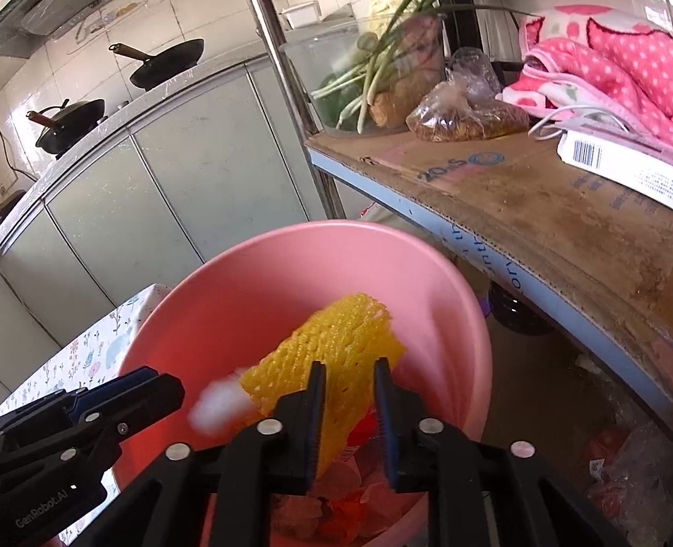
| farther one between the pink basin at (189, 311) and pixel (121, 343) | Pixel (121, 343). |
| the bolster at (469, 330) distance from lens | Not in view. |
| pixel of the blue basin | Not in the image. |
